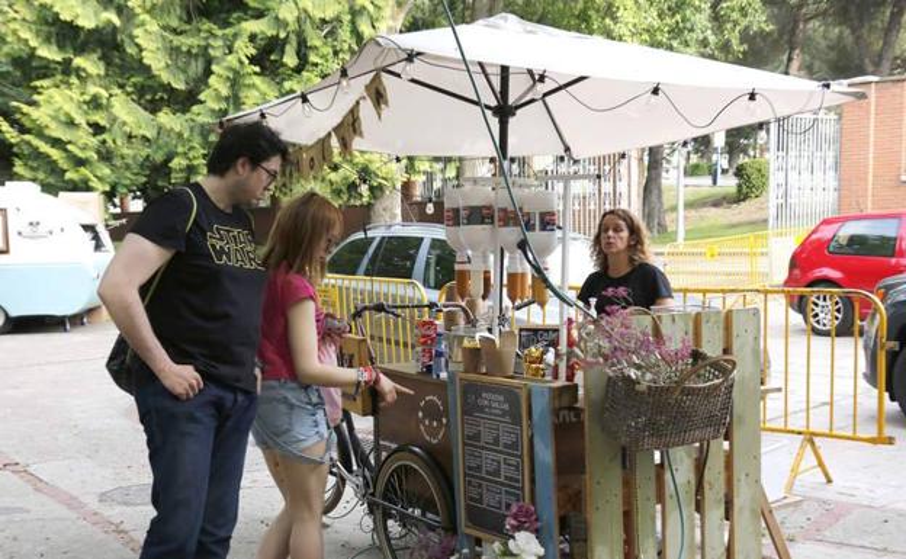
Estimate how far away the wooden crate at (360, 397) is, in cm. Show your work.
Opposite edges: (351, 334), (361, 416)
Real size: about 39.3 cm
Size in the image = sqrt((361 - 351)^2 + (416 - 334)^2) = 83 px
Focal length: about 940 px
Distance = focal length * real size / size in the image = 940 * 39.3 / 83 = 445.1 cm
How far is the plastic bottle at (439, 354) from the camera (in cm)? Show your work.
Opposite edges: (441, 331), (439, 378)
Real size: about 21.5 cm
Size in the image = sqrt((441 - 439)^2 + (378 - 331)^2) = 47 px
Distance = focal length * real size / size in the image = 940 * 21.5 / 47 = 430.0 cm
